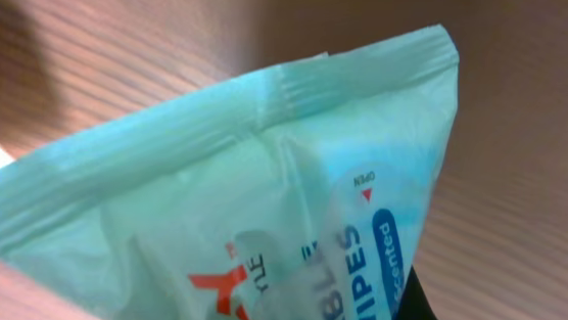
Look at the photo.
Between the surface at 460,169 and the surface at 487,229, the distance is three centimetres.
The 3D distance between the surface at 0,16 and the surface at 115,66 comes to five centimetres.
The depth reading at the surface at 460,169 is fourteen centimetres.
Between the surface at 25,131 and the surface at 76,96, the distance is three centimetres.
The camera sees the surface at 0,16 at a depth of thirteen centimetres.
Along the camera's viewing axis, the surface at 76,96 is fourteen centimetres out.
